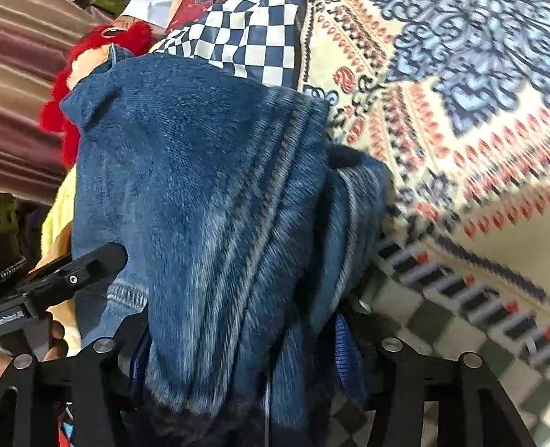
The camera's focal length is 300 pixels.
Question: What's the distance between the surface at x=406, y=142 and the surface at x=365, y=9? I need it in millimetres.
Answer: 82 mm

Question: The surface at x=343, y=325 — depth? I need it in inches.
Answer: 3.5 in

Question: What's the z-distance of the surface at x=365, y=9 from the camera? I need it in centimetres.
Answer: 11.7 cm

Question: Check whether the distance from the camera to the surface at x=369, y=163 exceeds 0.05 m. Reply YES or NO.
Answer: YES

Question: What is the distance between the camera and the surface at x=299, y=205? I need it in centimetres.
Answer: 7.7 cm

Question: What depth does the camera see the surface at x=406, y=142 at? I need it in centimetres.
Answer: 9.9 cm

